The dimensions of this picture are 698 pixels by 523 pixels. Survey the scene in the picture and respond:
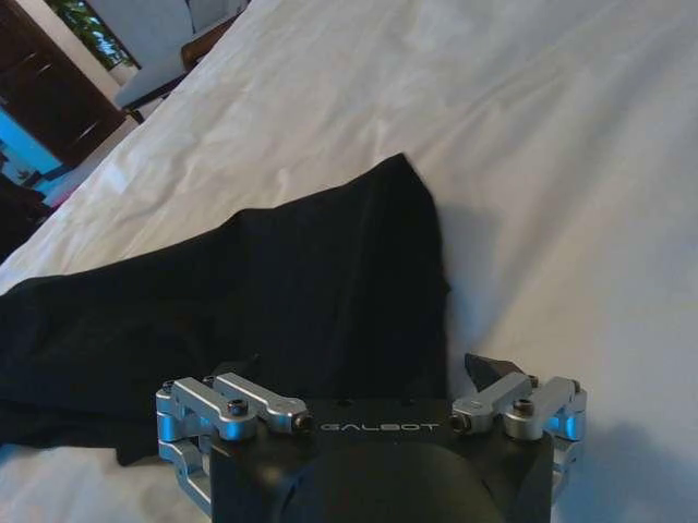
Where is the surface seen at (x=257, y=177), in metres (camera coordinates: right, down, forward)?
(-0.090, -0.092, 0.444)

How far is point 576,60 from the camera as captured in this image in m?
0.292

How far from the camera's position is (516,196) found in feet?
0.782

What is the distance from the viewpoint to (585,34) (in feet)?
1.033

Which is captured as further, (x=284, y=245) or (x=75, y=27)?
(x=75, y=27)

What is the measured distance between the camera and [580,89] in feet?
0.862

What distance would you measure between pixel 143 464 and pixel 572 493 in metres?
0.226

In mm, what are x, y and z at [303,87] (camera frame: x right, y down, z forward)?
(-51, -222, 529)

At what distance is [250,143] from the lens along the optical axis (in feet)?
1.665

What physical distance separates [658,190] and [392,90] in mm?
278

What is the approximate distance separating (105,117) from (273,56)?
15.828ft

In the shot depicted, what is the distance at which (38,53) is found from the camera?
4.103 metres

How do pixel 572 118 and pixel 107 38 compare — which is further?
pixel 107 38

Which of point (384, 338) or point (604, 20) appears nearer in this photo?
point (384, 338)

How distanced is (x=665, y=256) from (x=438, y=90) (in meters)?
0.245

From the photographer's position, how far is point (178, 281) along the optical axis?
12.56 inches

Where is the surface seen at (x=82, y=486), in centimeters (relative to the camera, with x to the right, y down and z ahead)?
(-16.3, 13.7, 26.2)

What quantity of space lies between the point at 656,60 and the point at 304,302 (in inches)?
9.71

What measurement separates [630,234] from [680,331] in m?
0.050

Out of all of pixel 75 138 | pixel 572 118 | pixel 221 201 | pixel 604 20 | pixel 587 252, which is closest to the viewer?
pixel 587 252

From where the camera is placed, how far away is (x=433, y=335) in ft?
0.683

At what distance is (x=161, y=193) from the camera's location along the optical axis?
1.724 feet

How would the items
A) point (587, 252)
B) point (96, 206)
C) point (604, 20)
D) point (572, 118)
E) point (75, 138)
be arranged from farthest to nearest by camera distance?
point (75, 138)
point (96, 206)
point (604, 20)
point (572, 118)
point (587, 252)
